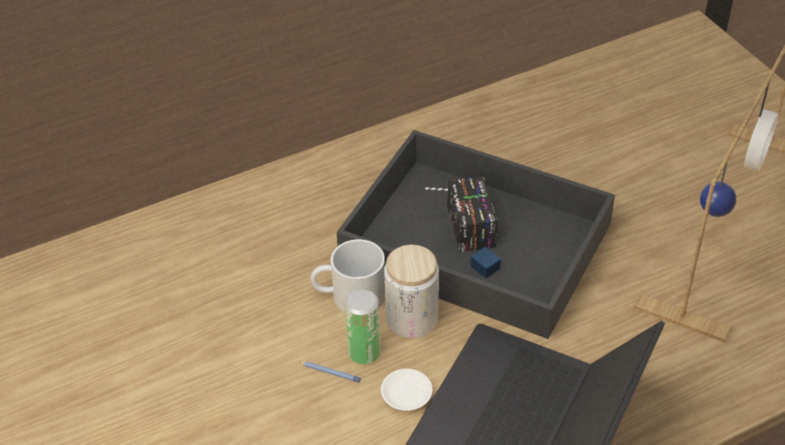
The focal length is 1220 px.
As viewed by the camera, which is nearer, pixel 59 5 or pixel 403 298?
pixel 403 298

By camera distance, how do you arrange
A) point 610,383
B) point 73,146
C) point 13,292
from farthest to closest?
point 73,146
point 13,292
point 610,383

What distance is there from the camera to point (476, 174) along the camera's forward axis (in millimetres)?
2287

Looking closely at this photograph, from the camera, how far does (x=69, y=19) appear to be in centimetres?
413.5

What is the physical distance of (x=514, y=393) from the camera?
1942 millimetres

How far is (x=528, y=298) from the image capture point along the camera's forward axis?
6.563ft

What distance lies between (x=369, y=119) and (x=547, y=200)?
1566 millimetres

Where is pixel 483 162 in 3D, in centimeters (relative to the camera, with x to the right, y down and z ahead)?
(16.9, -11.0, 225.7)

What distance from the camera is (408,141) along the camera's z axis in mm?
2277

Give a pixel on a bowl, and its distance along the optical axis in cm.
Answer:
(406, 389), 196.2 cm

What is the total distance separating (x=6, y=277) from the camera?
2.155 meters

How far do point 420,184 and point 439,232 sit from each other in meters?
0.129

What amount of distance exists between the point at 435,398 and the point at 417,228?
0.387 metres

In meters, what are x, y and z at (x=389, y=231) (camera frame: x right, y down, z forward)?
(-0.006, 0.016, 2.214)

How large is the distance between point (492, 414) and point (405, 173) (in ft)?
1.885

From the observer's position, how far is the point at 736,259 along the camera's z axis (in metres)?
2.154

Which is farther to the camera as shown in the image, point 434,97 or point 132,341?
point 434,97

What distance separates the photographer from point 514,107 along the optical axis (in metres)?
2.457
